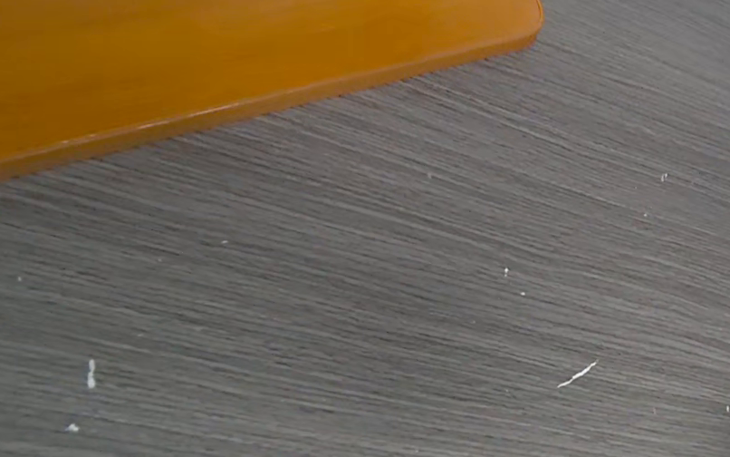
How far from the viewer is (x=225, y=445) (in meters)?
0.24

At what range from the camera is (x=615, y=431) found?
25.1 cm

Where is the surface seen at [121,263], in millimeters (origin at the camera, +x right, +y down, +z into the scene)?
(-86, 15, 268)

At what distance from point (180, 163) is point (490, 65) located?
155 millimetres

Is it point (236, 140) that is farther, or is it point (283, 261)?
point (236, 140)

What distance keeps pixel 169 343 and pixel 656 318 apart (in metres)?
0.21

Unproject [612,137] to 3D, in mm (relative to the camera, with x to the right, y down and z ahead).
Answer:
(135, -49, 322)

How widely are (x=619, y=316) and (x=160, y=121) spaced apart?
211 mm

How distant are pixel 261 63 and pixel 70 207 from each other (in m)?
0.09

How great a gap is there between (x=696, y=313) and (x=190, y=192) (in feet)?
0.79

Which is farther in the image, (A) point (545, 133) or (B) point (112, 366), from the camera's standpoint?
(A) point (545, 133)

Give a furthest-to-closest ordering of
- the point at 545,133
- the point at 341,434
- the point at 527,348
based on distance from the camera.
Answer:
the point at 545,133 → the point at 527,348 → the point at 341,434

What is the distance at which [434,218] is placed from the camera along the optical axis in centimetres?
28.9

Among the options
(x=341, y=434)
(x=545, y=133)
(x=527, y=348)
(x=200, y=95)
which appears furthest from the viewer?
(x=545, y=133)

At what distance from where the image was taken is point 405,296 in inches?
10.68

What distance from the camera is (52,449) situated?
238 millimetres

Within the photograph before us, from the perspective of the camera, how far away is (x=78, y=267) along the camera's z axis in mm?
266

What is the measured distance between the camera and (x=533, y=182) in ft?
0.99

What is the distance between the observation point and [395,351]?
0.855ft

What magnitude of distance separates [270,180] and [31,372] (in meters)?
0.11

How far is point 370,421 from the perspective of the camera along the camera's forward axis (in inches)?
9.74

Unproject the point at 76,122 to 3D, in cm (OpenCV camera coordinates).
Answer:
(-10.2, -3.4, 28.0)
